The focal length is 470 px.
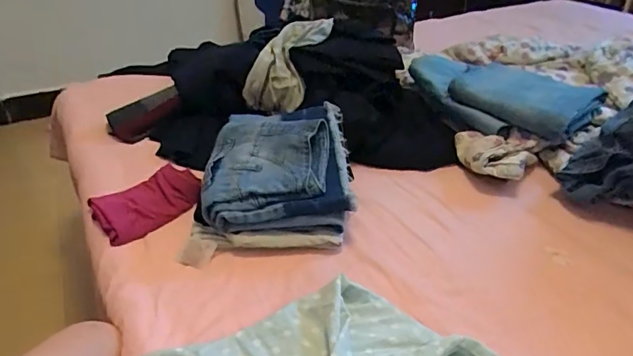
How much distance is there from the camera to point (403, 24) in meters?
1.191

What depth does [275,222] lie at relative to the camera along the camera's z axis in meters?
0.640

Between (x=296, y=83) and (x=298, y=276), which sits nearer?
(x=298, y=276)

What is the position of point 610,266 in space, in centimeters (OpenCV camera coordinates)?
(38.6, 11.6, 61.5)

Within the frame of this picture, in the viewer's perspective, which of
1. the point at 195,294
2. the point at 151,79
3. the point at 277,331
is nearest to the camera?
the point at 277,331

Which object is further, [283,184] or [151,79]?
[151,79]

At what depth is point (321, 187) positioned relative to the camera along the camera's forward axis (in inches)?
26.46

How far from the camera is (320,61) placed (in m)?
0.948

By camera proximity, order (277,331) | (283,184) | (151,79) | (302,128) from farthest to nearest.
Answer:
(151,79)
(302,128)
(283,184)
(277,331)

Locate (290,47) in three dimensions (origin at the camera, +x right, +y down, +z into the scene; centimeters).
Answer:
(-5.4, -27.2, 97.6)

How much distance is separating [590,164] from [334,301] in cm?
44.7

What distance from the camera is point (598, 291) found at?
577 mm

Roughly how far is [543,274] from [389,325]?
223mm

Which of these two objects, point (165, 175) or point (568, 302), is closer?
point (568, 302)

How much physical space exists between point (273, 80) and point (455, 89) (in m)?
0.346

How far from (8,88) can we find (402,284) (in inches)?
76.00

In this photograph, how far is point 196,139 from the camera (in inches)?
39.40

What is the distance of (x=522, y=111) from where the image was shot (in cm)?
80.1

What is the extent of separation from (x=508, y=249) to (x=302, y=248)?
11.12 inches

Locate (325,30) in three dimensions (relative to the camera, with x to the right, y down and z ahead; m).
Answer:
(0.020, -0.332, 1.056)

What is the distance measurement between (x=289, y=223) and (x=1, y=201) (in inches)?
69.93

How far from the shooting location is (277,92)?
930mm

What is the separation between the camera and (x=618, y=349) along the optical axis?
50.5 centimetres
